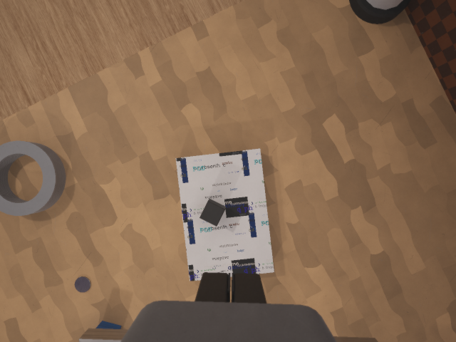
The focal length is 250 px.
- would 0.14 m of forward travel leave the gripper short of the coin
= Yep.
- How far are the fingers' ends from the spot at (407, 76), in metres? Digits only.
= 0.445
- In this picture, the cube located at (212, 212) is left of the gripper or right?
= left
- In this wrist-cam shot, is the coin right of the fingers?
= Nope.
